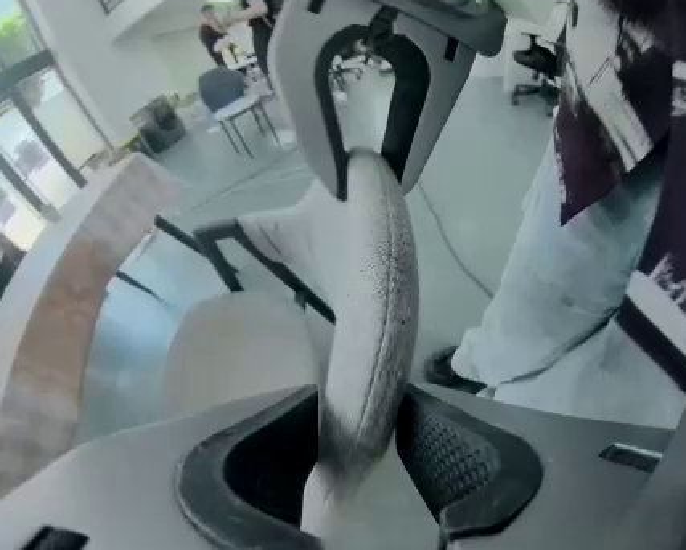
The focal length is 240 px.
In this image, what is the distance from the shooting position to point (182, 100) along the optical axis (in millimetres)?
4358

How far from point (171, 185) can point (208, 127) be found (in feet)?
13.130

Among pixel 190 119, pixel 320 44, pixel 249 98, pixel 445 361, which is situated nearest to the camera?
pixel 320 44

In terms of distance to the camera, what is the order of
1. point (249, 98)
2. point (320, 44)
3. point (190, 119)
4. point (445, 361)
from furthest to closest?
point (190, 119) > point (249, 98) > point (445, 361) > point (320, 44)

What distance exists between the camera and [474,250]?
106.9 centimetres

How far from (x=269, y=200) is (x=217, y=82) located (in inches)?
56.53

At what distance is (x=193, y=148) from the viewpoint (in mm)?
3033

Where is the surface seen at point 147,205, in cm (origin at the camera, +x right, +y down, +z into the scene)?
(-68.3, -23.7, 70.2)

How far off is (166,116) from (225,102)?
10.092 ft

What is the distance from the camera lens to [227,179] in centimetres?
202.3

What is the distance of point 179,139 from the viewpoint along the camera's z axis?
392.0cm

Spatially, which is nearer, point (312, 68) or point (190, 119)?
point (312, 68)

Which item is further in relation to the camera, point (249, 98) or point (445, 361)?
point (249, 98)

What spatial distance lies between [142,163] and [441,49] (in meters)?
0.987

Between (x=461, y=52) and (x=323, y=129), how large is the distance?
0.091 meters

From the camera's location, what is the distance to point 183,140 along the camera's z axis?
3641mm

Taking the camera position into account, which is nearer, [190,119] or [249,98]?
[249,98]

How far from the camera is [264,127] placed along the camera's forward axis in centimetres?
244.0

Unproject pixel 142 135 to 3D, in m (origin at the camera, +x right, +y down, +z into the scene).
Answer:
(-3.796, -2.559, 3.443)

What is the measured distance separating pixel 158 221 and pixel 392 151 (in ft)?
3.306

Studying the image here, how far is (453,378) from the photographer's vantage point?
84.4 cm

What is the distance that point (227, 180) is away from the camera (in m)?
2.003

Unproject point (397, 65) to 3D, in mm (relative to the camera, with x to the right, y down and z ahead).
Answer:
(32, -128, 117)
